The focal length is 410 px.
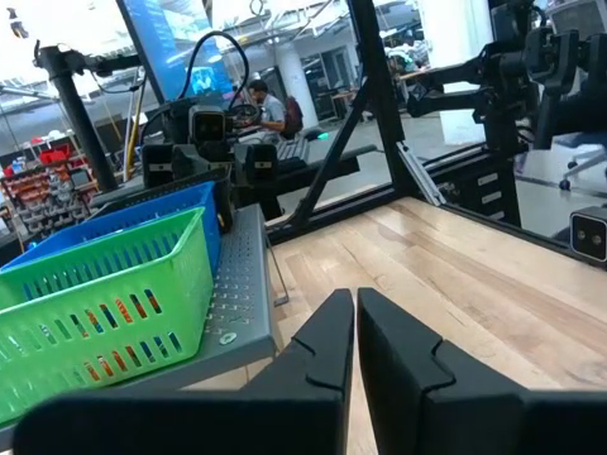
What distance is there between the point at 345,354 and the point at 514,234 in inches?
20.28

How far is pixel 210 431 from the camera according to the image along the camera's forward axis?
1.41 inches

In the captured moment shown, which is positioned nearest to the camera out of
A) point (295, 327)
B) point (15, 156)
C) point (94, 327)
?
point (94, 327)

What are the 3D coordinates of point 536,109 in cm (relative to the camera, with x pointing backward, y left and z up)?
(-78.7, -46.0, 23.3)

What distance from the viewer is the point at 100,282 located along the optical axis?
18.1 centimetres

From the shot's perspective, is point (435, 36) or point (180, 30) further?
point (435, 36)

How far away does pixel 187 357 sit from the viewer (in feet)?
0.670

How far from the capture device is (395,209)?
0.765 meters

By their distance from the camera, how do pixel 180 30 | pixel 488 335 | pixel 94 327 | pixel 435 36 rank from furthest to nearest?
pixel 435 36 > pixel 180 30 > pixel 488 335 > pixel 94 327

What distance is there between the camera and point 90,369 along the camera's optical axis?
0.196 m

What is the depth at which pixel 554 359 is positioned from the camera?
1.007 ft

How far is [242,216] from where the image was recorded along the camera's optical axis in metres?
0.463

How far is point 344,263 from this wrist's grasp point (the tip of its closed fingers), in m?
0.498

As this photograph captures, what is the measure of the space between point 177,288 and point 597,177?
3.405 m

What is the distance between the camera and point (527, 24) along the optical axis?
699 millimetres

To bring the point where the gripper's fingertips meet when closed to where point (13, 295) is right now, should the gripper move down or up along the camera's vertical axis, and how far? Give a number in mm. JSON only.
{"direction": "down", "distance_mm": 26}

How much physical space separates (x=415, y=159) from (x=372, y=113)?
130mm

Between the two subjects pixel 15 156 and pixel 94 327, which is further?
pixel 15 156

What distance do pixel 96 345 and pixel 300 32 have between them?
4.798m

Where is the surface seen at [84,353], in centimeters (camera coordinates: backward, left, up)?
(-19.3, 10.2, -5.9)

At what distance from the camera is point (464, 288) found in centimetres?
43.7

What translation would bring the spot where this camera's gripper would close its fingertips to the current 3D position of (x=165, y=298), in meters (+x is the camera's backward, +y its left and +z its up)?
(-0.079, 0.077, -0.012)

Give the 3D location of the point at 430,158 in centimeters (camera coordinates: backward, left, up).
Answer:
(-93.8, -29.4, 15.9)

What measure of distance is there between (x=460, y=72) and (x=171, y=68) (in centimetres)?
81.5

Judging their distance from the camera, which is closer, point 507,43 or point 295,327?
point 295,327

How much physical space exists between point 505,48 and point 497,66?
3.7 cm

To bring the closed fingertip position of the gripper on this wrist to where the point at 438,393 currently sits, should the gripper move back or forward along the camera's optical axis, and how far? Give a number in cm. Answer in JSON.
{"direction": "back", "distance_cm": 5.2}
